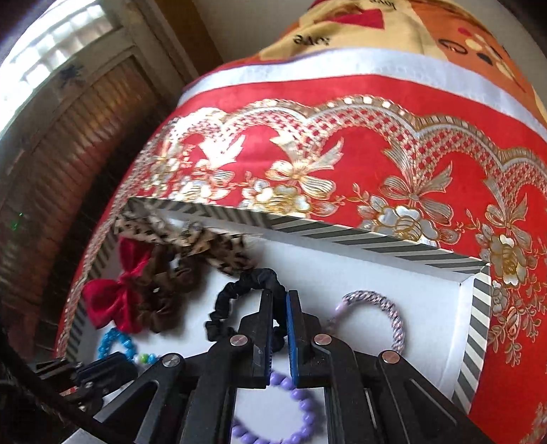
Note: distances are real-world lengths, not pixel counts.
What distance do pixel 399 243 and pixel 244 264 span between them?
0.10 meters

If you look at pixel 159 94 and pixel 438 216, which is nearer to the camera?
pixel 438 216

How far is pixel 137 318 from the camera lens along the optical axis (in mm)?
148

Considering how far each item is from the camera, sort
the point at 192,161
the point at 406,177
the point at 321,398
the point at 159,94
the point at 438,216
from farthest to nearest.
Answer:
the point at 159,94 → the point at 192,161 → the point at 406,177 → the point at 438,216 → the point at 321,398

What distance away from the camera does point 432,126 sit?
0.15 metres

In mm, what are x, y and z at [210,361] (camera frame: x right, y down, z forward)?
(-22, 47, 62)

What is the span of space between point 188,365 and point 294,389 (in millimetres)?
76

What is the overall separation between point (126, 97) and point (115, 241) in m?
0.41

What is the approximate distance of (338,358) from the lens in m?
0.06

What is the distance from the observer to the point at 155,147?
31.9 centimetres

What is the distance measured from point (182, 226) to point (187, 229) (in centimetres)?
2.9

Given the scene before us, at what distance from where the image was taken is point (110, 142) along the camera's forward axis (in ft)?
1.24

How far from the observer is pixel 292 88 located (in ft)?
0.74

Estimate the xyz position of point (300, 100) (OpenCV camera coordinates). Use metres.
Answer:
(0.030, -0.136, 0.215)

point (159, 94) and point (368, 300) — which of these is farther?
point (159, 94)

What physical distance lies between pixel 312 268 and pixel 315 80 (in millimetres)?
213

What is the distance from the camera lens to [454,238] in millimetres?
126

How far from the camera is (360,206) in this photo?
0.546 feet

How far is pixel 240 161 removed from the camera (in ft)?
0.75

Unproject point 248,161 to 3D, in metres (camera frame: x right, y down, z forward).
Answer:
(-0.026, -0.065, 0.225)

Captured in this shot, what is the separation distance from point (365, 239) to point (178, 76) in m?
0.65

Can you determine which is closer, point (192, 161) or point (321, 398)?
point (321, 398)

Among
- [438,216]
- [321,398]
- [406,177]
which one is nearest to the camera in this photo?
[321,398]
